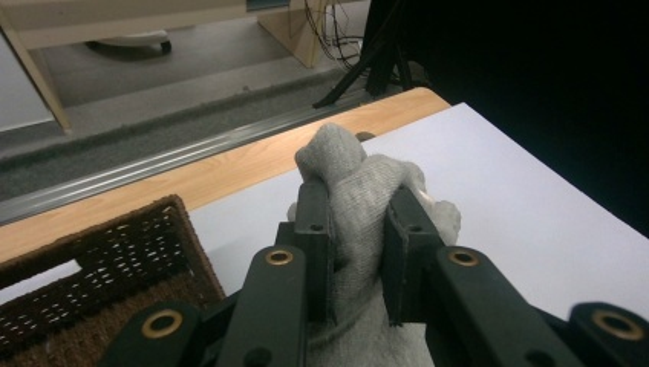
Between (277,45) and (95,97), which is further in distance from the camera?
(277,45)

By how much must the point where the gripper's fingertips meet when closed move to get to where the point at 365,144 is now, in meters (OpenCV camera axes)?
(0.060, -0.075, 0.458)

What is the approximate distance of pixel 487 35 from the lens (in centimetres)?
122.9

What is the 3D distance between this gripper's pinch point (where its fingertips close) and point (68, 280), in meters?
0.31

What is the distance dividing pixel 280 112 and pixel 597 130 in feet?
3.96

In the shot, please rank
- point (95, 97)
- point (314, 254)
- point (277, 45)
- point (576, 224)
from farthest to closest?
1. point (277, 45)
2. point (95, 97)
3. point (576, 224)
4. point (314, 254)

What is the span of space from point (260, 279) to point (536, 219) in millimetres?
570

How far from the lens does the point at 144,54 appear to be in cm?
173.0

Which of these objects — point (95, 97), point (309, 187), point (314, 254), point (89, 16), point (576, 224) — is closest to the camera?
point (314, 254)

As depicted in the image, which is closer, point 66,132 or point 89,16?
point 89,16

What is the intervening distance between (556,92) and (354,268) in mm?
1291

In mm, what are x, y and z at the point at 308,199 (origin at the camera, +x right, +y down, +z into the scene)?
(-5, 4, 94)

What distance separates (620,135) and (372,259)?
1.24 metres

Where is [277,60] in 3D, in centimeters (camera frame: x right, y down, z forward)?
(-26.2, -69.4, 186.3)

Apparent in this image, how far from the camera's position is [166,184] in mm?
484

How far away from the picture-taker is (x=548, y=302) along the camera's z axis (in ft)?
1.40

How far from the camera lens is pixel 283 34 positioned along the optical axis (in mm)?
1905

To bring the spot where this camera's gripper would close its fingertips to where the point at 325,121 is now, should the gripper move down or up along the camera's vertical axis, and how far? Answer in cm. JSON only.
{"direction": "up", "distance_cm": 12.7}

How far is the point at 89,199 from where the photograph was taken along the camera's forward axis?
1.477 feet

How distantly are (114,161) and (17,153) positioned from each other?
337 mm

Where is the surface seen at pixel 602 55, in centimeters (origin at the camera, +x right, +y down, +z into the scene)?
(79.6, -36.7, 94.4)

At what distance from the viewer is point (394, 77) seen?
5.558ft

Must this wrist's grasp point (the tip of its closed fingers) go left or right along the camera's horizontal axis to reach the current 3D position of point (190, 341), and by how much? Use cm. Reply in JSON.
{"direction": "left", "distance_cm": 3.1}

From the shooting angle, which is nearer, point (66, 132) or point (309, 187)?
point (309, 187)

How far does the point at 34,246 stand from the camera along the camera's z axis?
398 mm

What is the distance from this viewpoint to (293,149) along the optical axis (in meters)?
0.57

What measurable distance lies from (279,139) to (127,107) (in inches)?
47.60
